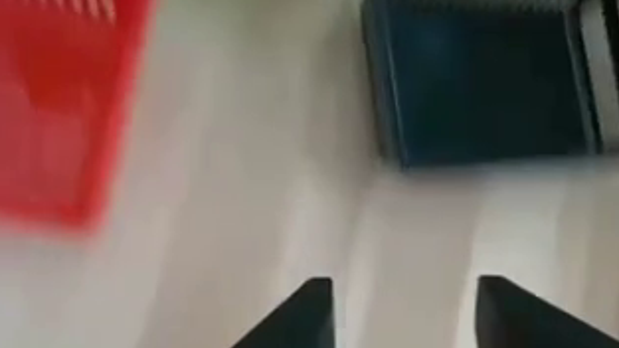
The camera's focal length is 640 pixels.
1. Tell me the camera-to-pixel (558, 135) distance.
roughly 33.8 cm
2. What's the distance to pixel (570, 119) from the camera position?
roughly 34.2 cm
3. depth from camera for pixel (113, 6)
roughly 27.7 cm
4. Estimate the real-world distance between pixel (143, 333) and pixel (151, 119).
roughly 9.1 cm
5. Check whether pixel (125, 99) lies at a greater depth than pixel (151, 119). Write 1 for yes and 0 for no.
0
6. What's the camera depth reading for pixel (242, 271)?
roughly 28.2 cm
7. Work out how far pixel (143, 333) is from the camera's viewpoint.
roughly 26.7 cm
